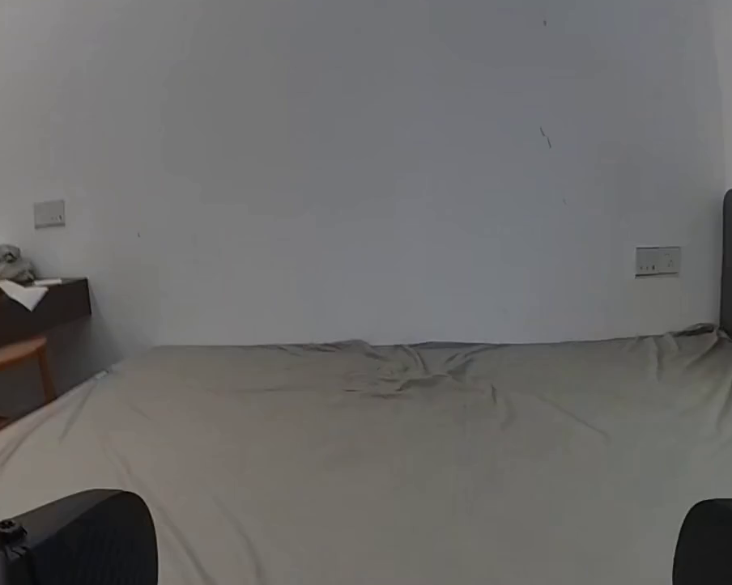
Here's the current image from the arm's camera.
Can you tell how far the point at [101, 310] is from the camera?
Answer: The point at [101, 310] sits about 1.57 m away.
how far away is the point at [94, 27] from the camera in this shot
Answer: Maybe 1.40 m.
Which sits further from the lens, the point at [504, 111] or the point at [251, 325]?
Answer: The point at [251, 325].
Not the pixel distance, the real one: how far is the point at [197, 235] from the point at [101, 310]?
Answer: Just about 0.51 m.
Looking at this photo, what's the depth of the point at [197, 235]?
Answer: Its depth is about 1.48 m.
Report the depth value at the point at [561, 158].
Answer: Its depth is about 1.30 m.
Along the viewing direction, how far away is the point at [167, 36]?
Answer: Depth: 1.38 m.
